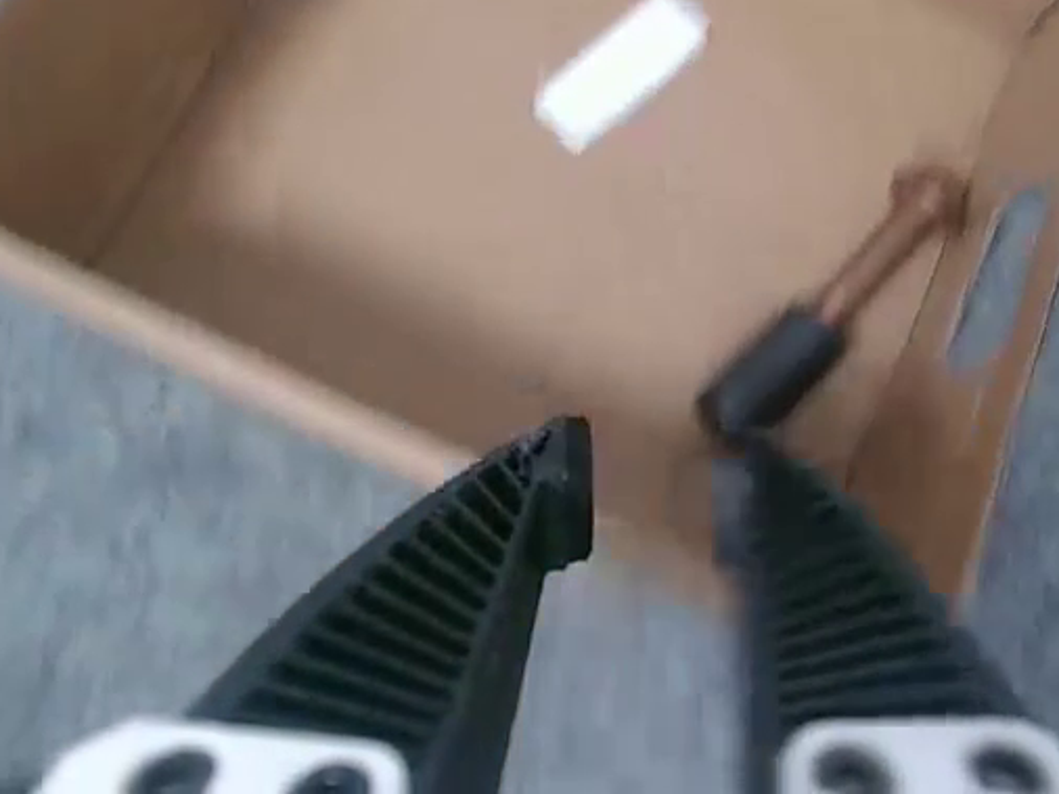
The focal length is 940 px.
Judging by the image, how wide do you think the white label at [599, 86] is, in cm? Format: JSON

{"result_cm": 2.1}

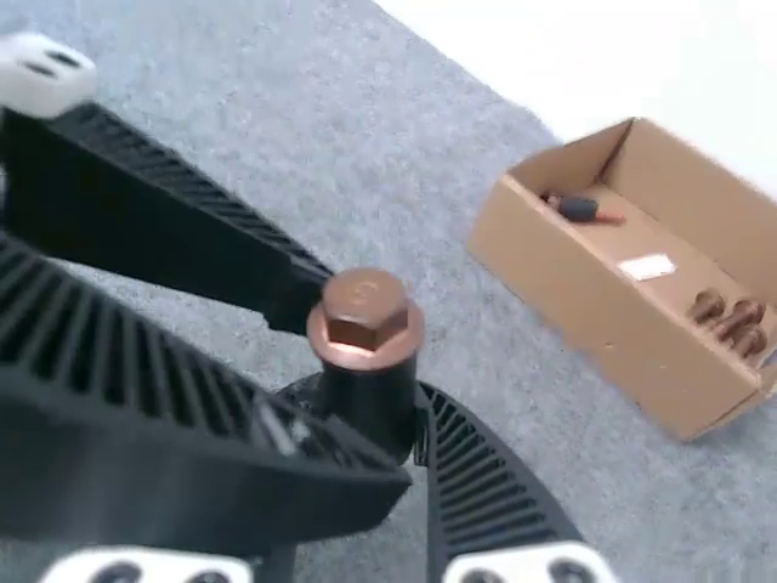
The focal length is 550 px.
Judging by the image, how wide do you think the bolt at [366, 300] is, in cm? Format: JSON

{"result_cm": 1.5}

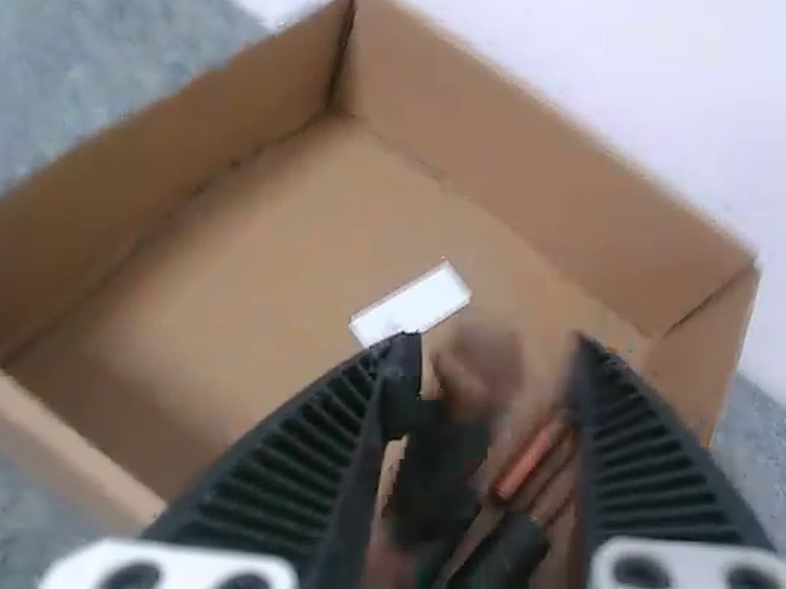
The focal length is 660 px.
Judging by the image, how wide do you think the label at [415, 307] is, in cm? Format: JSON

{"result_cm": 1.9}

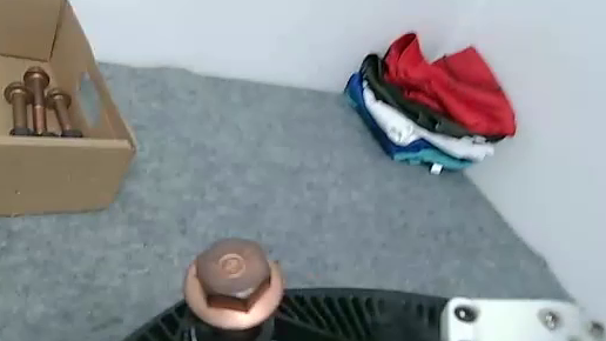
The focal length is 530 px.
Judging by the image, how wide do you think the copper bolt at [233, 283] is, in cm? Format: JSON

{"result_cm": 2.0}

